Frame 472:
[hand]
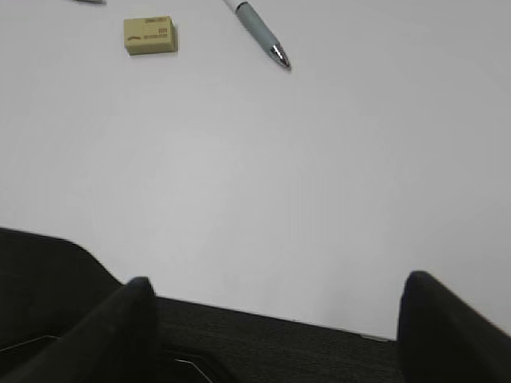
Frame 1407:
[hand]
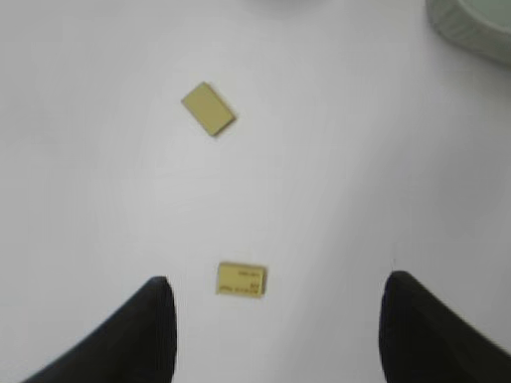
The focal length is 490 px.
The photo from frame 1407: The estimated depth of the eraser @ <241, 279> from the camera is 337 millimetres.
